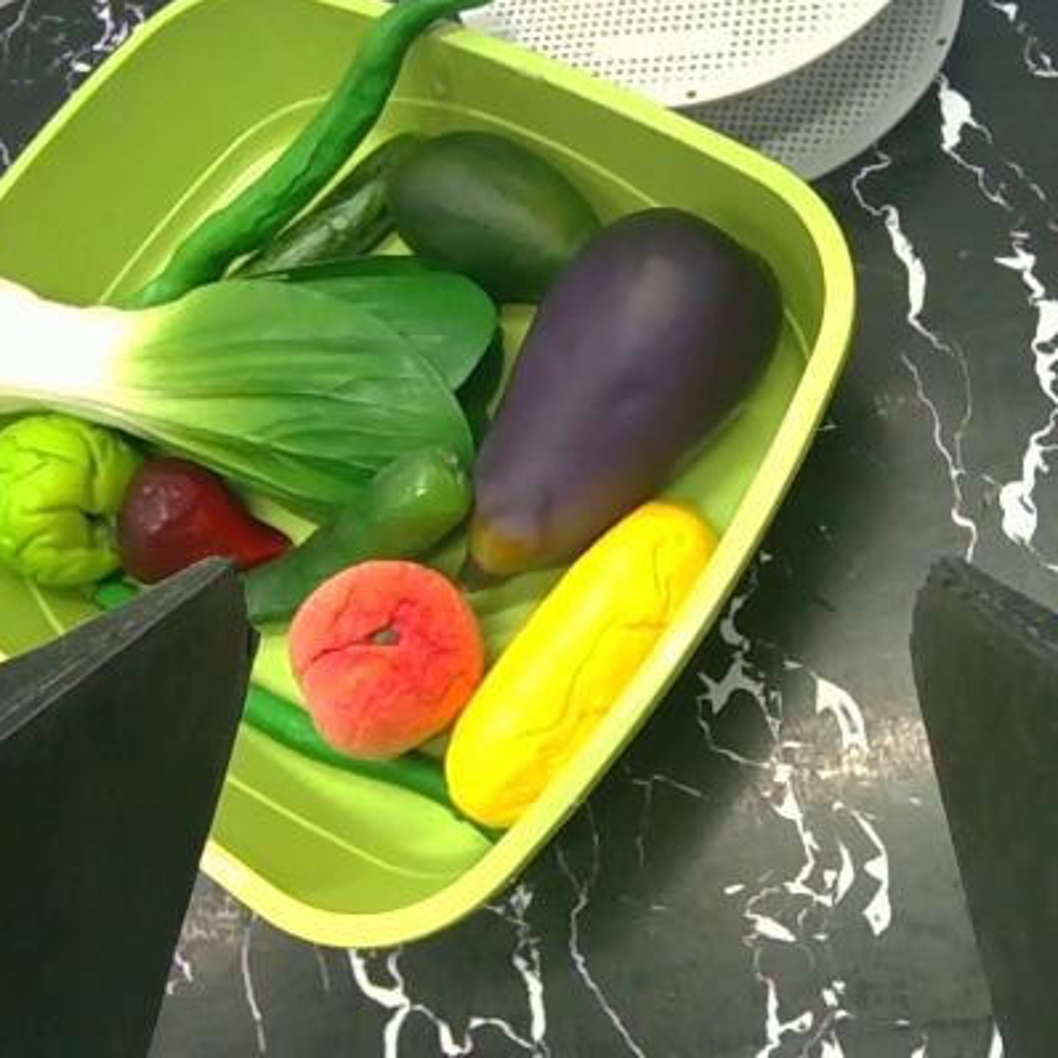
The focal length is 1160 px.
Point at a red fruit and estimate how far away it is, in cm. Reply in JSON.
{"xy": [381, 626], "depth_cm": 36.8}
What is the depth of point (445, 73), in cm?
44.4
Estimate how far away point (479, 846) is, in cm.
37.4
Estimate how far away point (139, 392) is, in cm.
42.9
